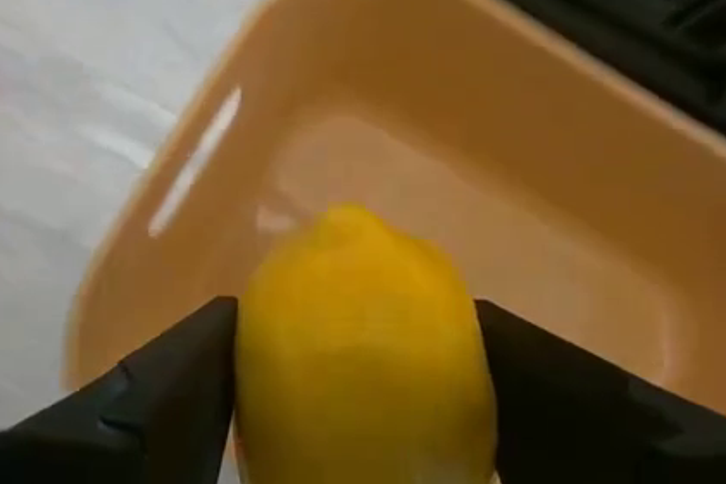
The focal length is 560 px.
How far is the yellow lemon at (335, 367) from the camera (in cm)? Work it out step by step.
Physical size: about 4.0 cm
Opposite edges: (237, 367), (485, 367)
Size in the image = 485 - 237 = 248 px
Depth = focal length * physical size / size in the image = 560 * 4.0 / 248 = 9.0 cm
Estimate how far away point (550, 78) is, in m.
0.153
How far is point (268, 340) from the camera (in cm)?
8.9
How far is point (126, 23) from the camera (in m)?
0.216
